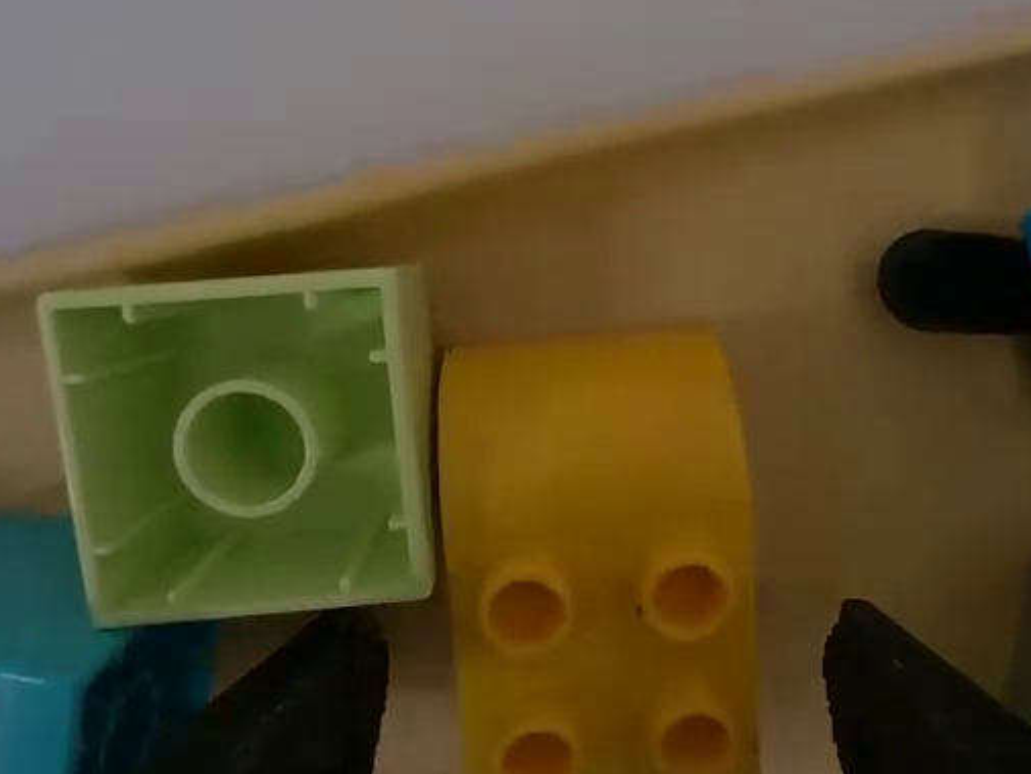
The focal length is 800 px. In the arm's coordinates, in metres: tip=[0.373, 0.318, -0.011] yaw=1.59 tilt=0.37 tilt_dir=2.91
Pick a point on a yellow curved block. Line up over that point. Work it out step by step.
Yellow curved block: pixel (597, 536)
Where the gripper would land: (601, 646)
Offset right in the picture ≈ -0.001 m
Offset up in the picture ≈ 0.017 m
Picture right, in the arm's axes = (cos(yaw), sin(yaw)) = (cos(1.59), sin(1.59)) = (-0.019, 1.000)
Picture up, in the arm's axes = (-sin(yaw), cos(yaw)) = (-1.000, -0.019)
Move = offset right * picture right + offset up * picture up = -0.001 * (-0.019, 1.000) + 0.017 * (-1.000, -0.019) = (-0.017, -0.001) m
New position = tip + move = (0.373, 0.318) + (-0.017, -0.001) = (0.356, 0.317) m
Length of the move = sqrt((-0.017)^2 + (-0.001)^2) = 0.017 m
Already lined up (within 0.02 m)? 0.017 < 0.02, so yes
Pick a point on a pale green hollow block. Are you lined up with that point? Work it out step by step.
Pale green hollow block: pixel (246, 444)
Where the gripper would land: (601, 646)
Offset right in the picture ≈ -0.036 m
Offset up in the picture ≈ 0.028 m
Picture right, in the arm's axes = (cos(yaw), sin(yaw)) = (cos(1.59), sin(1.59)) = (-0.019, 1.000)
Picture up, in the arm's axes = (-sin(yaw), cos(yaw)) = (-1.000, -0.019)
Move = offset right * picture right + offset up * picture up = -0.036 * (-0.019, 1.000) + 0.028 * (-1.000, -0.019) = (-0.027, -0.037) m
New position = tip + move = (0.373, 0.318) + (-0.027, -0.037) = (0.346, 0.281) m
Length of the move = sqrt((-0.027)^2 + (-0.037)^2) = 0.046 m
Lined up (within 0.02 m)? 0.046 >= 0.02, so no
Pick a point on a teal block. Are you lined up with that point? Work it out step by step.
Teal block: pixel (11, 679)
Where the gripper would land: (601, 646)
Offset right in the picture ≈ -0.054 m
Offset up in the picture ≈ 0.009 m, ignoring height (the point only appears below the landing spot because of the viewpoint)
Picture right, in the arm's axes = (cos(yaw), sin(yaw)) = (cos(1.59), sin(1.59)) = (-0.019, 1.000)
Picture up, in the arm's axes = (-sin(yaw), cos(yaw)) = (-1.000, -0.019)
Move = offset right * picture right + offset up * picture up = -0.054 * (-0.019, 1.000) + 0.009 * (-1.000, -0.019) = (-0.008, -0.054) m
New position = tip + move = (0.373, 0.318) + (-0.008, -0.054) = (0.365, 0.264) m
Length of the move = sqrt((-0.008)^2 + (-0.054)^2) = 0.055 m
Lined up (within 0.02 m)? 0.055 >= 0.02, so no
